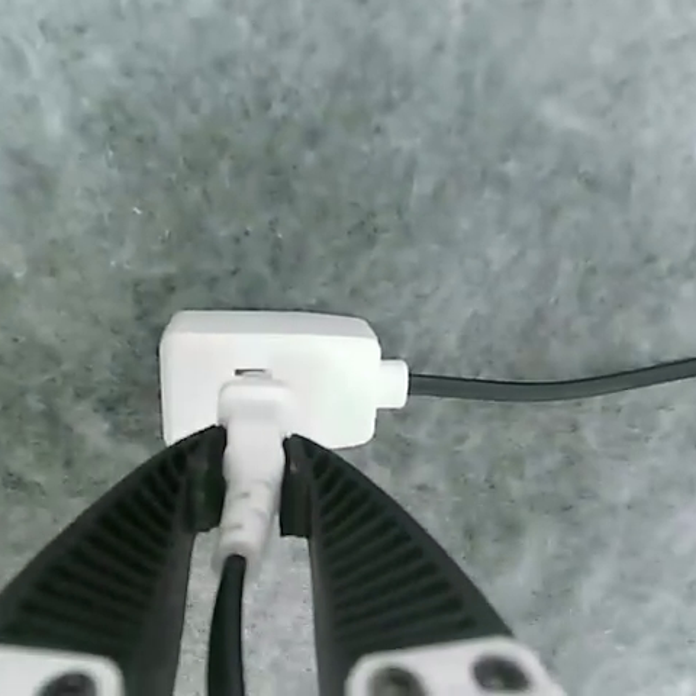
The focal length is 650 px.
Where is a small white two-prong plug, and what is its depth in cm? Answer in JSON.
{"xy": [253, 435], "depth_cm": 13.0}
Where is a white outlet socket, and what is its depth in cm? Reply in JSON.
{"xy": [271, 380], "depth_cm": 14.0}
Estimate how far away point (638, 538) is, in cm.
18.7
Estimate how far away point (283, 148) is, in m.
0.15
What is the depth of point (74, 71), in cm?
14.0
